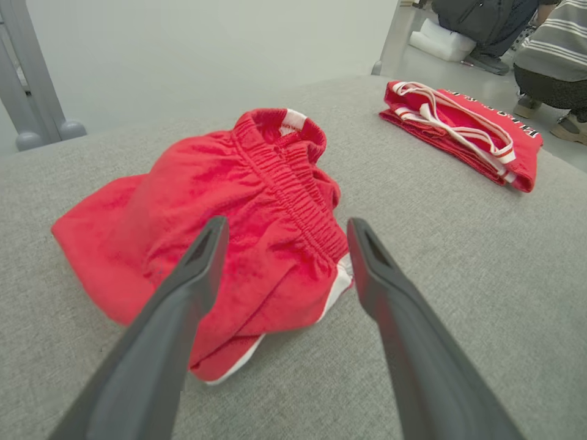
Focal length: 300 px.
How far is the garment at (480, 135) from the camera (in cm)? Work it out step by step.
Actual size ≈ 18.9 cm
Endpoints: (388, 83), (536, 167)
Size in pixels = sqrt((536 - 388)^2 + (167 - 83)^2) = 170 px
Depth = focal length * actual size / size in pixels = 300 * 18.9 / 170 = 33.4 cm
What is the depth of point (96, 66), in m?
0.51
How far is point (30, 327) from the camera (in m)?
0.15
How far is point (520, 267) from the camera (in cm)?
24.1
